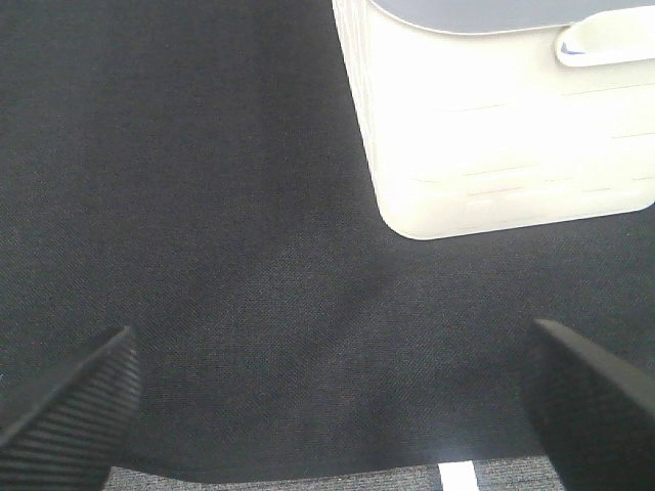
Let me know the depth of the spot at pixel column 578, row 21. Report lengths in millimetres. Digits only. 200
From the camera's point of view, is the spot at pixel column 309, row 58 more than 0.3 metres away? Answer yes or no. yes
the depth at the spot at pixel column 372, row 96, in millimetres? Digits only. 266
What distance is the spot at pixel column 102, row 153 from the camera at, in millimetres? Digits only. 434
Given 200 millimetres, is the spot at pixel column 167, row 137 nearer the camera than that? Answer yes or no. no
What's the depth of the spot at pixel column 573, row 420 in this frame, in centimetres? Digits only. 9.1
